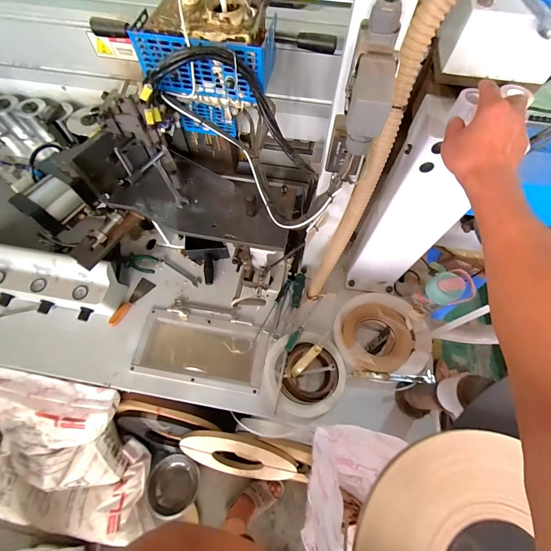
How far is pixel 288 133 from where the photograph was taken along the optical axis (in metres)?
0.691

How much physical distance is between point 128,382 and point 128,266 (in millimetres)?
364

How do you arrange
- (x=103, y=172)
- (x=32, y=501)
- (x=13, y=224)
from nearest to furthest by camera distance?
(x=103, y=172) < (x=13, y=224) < (x=32, y=501)

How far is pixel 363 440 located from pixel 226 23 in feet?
3.068

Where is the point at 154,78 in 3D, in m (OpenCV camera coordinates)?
(-0.173, -0.282, 0.401)

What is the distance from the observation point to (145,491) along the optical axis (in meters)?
1.120

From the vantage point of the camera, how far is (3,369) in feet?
2.684

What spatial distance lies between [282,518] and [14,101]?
1642mm

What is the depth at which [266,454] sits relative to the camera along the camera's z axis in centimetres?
103.7

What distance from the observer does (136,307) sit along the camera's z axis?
0.885 m

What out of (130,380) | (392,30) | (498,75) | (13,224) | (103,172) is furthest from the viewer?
(13,224)

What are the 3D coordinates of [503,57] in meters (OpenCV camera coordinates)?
(0.329, -0.315, 0.405)

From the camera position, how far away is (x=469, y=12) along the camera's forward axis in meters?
0.374

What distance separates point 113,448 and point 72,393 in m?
0.296

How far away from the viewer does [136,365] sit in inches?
31.97

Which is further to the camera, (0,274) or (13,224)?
(13,224)

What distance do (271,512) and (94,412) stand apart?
2.720ft

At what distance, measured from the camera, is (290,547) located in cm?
110.8

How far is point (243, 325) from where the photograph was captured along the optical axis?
0.860 m

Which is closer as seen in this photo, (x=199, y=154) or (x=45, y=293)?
(x=199, y=154)

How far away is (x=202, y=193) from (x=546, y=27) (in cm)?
60.8

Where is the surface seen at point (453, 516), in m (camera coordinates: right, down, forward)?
(0.261, 0.352, 0.411)

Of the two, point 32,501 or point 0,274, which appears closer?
point 0,274
